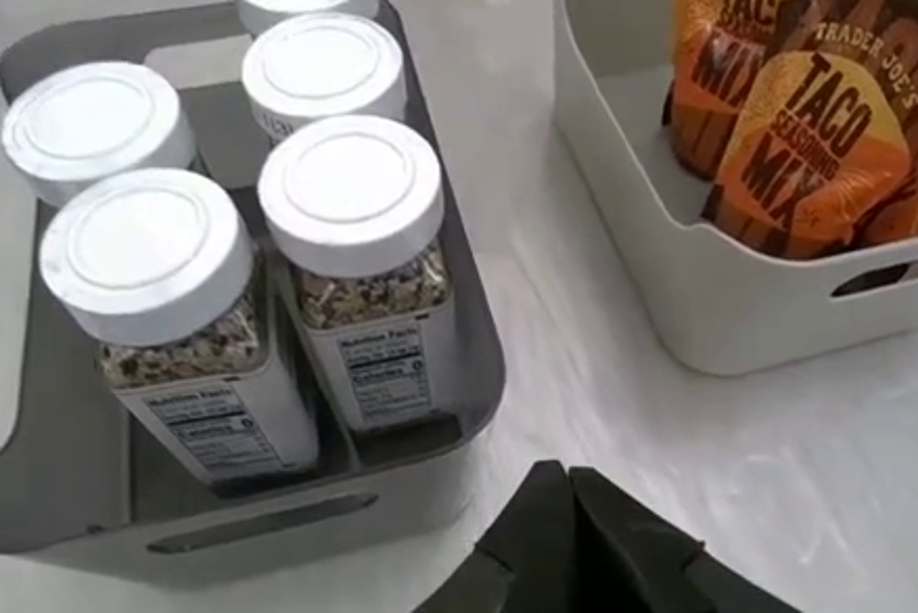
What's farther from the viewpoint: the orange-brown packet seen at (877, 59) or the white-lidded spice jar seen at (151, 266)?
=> The orange-brown packet
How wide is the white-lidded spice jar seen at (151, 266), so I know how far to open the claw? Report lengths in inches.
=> 1.7 in
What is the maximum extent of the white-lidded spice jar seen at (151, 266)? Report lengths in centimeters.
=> 9.9 cm
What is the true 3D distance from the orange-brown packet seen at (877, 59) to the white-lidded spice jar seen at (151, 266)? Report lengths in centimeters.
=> 22.4 cm
